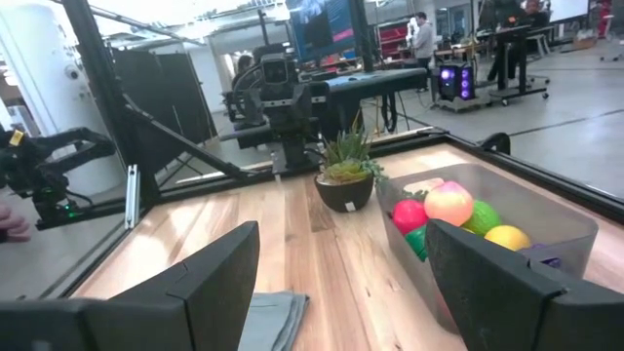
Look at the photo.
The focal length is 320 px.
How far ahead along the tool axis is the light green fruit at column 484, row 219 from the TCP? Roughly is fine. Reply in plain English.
Looking down the gripper's axis, the fingertips are behind the light green fruit at column 484, row 219 by 0.23 m.
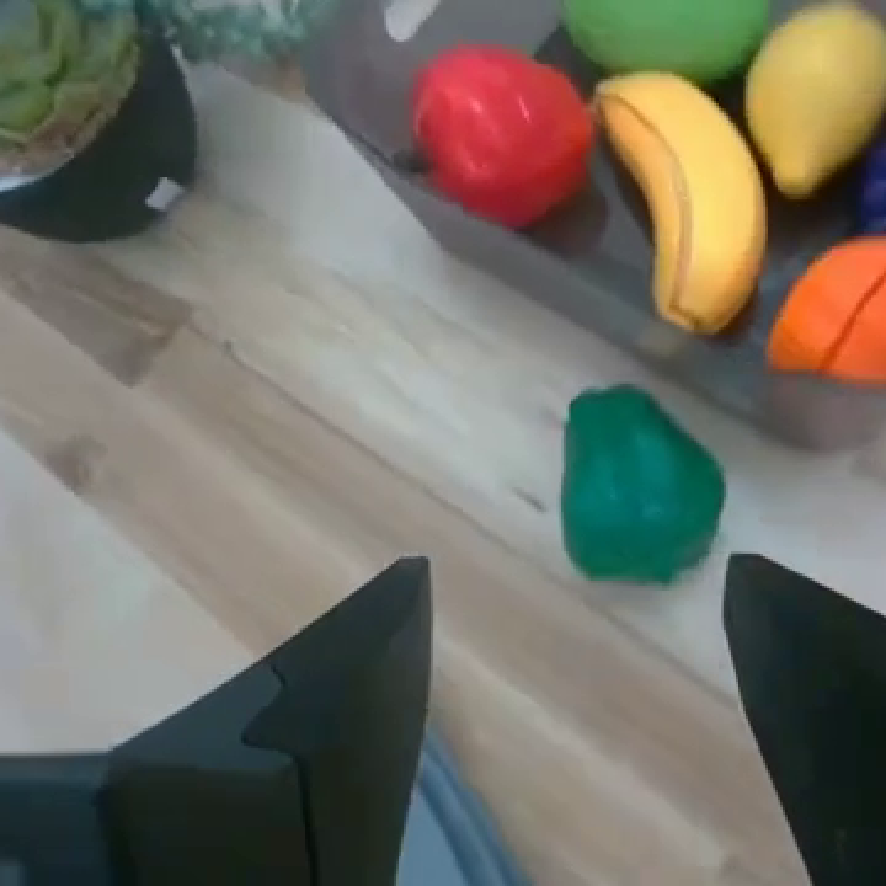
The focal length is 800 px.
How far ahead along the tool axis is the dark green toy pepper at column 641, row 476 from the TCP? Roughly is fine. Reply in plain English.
Looking down the gripper's axis, the fingertips are behind the dark green toy pepper at column 641, row 476 by 0.10 m.
